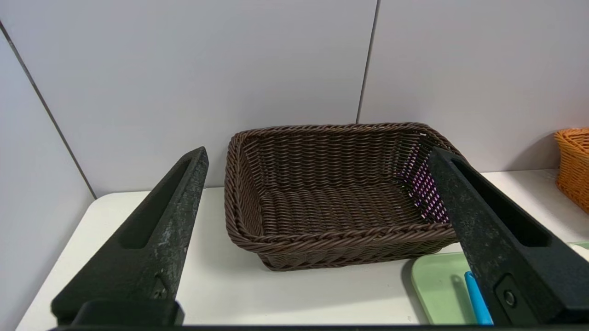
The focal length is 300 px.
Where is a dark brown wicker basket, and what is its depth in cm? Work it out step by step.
Pixel: (334, 205)
Edges: (340, 125), (344, 265)
Size in pixels = √((344 − 340)² + (265 − 125)²) = 140 px
Actual size ≈ 18.9 cm
Distance from the camera = focal length × actual size / size in pixels = 300 × 18.9 / 140 = 40.5 cm
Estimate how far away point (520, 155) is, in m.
0.514
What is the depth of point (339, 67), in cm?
38.5
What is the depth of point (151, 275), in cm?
6.8
